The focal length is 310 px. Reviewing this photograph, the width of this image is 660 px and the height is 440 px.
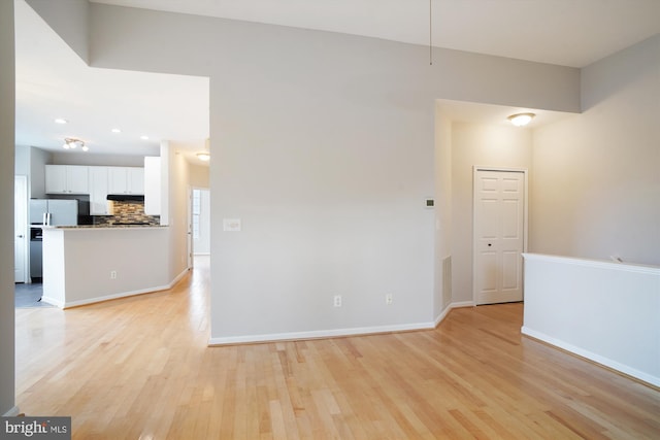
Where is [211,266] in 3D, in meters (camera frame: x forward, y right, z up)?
(3.20, -1.21, -0.47)

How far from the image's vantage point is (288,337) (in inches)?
132

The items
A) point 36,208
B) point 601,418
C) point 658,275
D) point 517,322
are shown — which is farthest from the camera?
point 36,208

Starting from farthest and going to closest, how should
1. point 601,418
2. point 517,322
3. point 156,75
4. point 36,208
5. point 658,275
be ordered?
point 36,208 → point 517,322 → point 156,75 → point 658,275 → point 601,418

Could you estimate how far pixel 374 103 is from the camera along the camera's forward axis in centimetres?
358

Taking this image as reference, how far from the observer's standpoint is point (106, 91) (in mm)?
3607

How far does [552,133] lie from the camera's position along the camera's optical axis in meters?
4.71

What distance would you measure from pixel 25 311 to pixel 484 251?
6591 millimetres

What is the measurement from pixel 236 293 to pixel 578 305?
134 inches

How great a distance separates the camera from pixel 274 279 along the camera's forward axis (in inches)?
132

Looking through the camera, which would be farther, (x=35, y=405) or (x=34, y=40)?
(x=34, y=40)

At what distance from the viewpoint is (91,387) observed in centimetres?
240

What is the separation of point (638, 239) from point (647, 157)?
3.16 ft

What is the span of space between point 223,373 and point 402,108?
329cm

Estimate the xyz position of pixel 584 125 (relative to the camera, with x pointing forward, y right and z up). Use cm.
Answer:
(429, 348, 130)

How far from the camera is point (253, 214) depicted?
3.30 metres

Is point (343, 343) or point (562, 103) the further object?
point (562, 103)

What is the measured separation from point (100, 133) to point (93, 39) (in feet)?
9.97

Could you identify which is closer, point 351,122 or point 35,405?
point 35,405

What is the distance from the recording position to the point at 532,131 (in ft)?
16.3

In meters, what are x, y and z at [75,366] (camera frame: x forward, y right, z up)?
(2.75, -2.23, -1.28)

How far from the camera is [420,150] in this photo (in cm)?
372

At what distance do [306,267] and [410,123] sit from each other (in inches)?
81.4
